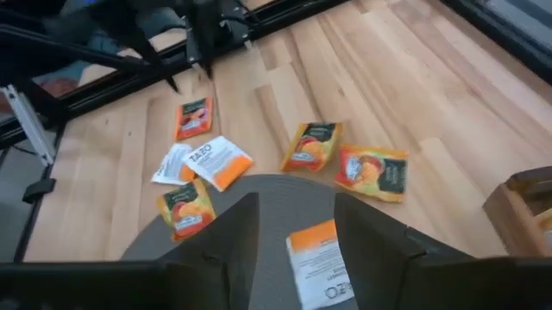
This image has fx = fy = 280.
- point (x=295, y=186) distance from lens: 334 millimeters
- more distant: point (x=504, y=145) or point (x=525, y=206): Point (x=504, y=145)
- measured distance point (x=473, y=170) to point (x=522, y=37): 192 millimeters
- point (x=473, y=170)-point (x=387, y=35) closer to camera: Point (x=473, y=170)
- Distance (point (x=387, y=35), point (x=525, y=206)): 312 millimeters
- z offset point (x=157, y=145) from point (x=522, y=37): 115 millimeters
